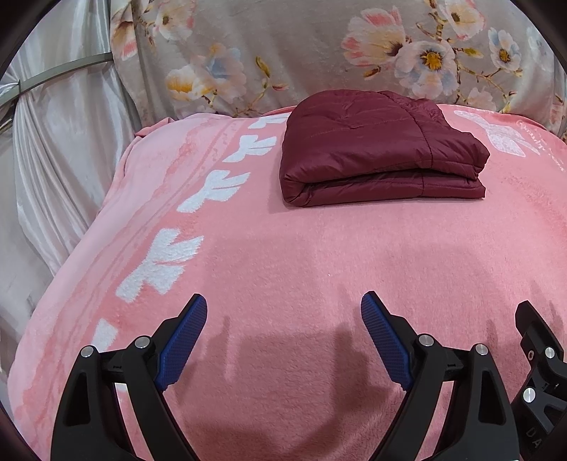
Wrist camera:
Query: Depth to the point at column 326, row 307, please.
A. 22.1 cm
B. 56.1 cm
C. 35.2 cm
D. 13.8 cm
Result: D
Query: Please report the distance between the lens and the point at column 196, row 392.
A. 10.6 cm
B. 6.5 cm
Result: A
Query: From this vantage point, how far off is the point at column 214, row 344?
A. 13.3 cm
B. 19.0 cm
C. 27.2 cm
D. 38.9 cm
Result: A
